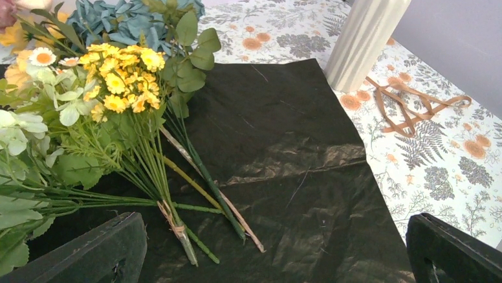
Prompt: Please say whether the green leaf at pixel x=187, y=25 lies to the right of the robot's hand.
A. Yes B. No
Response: B

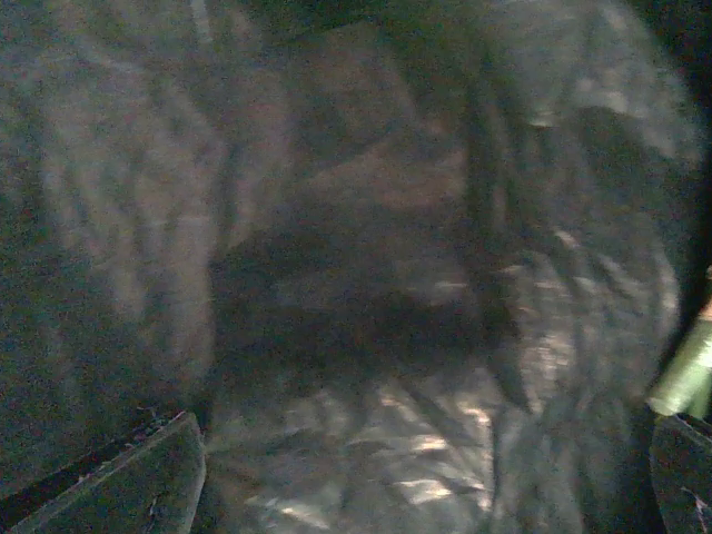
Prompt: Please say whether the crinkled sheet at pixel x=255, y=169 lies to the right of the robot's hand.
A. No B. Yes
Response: A

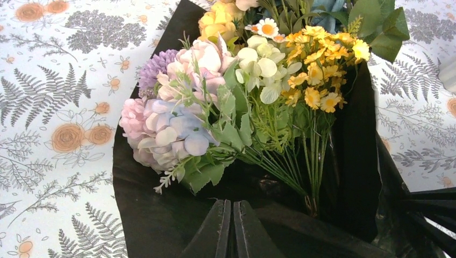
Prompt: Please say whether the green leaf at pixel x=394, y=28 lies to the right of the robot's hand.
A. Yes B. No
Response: A

